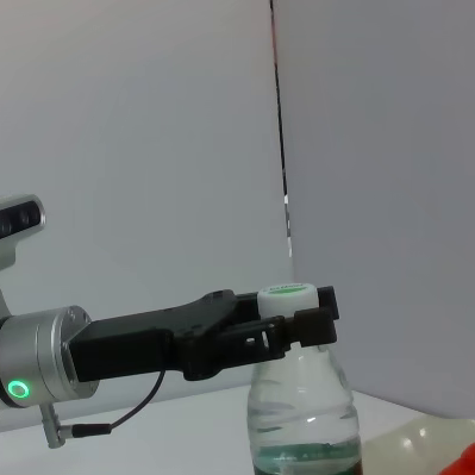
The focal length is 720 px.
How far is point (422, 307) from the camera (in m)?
0.717
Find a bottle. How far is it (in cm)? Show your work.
Pixel: (301, 413)
Opposite edges: (254, 464), (359, 454)
Apparent size = √((359 - 254)² + (464 - 454)²) = 105 px
Actual size ≈ 5.6 cm
Depth = focal length · actual size / apparent size = 720 · 5.6 / 105 = 38.4 cm
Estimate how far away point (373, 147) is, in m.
0.745
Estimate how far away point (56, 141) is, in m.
0.815
